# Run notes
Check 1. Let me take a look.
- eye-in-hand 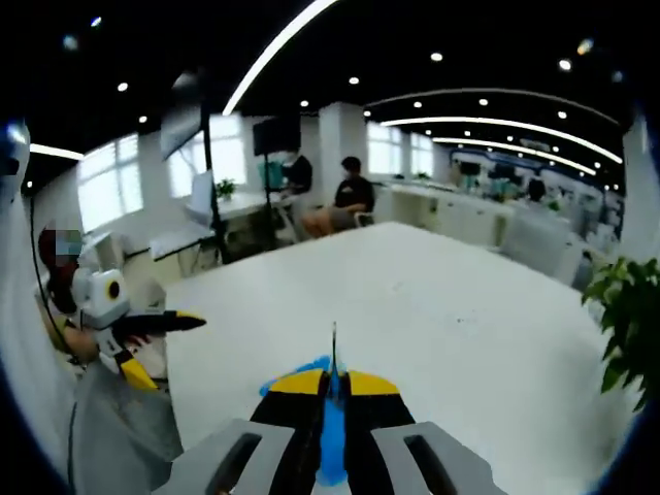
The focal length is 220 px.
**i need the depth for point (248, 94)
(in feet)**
8.9 ft.

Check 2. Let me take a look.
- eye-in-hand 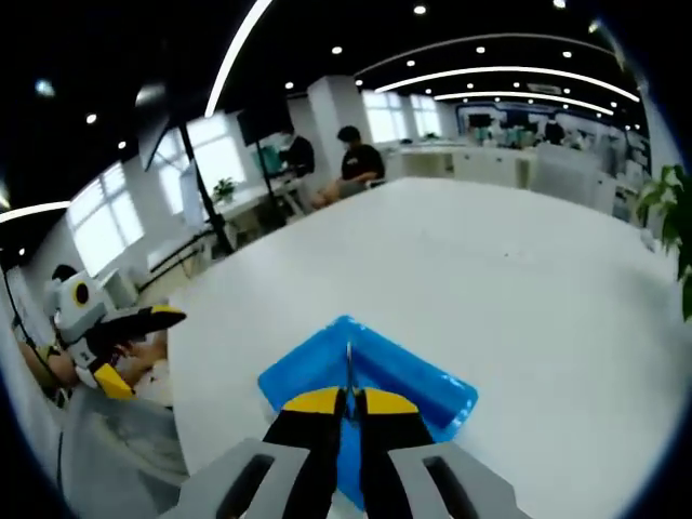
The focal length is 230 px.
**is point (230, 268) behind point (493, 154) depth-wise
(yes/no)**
No.

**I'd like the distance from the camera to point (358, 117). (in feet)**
10.8 ft.

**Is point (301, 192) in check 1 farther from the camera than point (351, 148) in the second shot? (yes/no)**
Yes.

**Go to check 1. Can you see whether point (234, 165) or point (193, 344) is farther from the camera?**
Point (234, 165).

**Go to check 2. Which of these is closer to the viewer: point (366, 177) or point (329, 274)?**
Point (329, 274).

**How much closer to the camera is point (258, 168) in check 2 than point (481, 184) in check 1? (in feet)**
8.0 ft.

